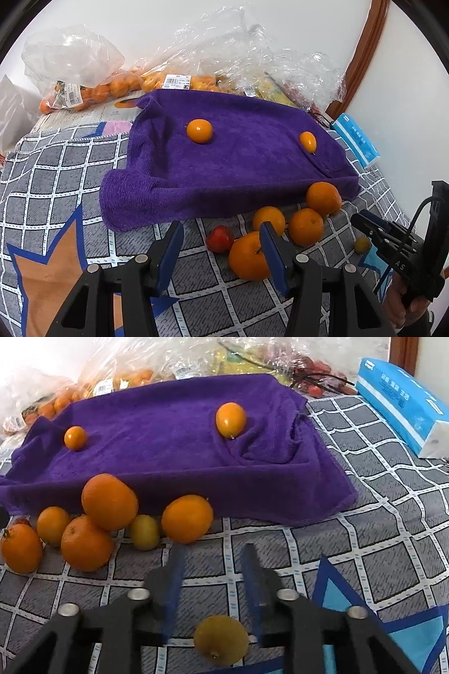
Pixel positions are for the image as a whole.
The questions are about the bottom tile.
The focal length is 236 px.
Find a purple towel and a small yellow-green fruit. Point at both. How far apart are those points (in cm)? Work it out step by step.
Purple towel: pixel (169, 459), depth ≈ 22.5 cm
Small yellow-green fruit: pixel (143, 532), depth ≈ 15.3 cm
Difference in the image plane ≈ 5.9 cm
Depth difference = 22.5 − 15.3 = 7.2 cm
Straight-line distance = √(difference in the image plane² + depth difference²) = √(5.9² + 7.2²) = 9.3 cm
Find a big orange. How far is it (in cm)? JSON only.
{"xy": [109, 502], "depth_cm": 13.5}
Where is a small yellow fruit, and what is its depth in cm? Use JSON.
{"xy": [220, 639], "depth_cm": 9.4}
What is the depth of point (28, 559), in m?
0.14
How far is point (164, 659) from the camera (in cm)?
10.4
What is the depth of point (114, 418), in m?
0.32
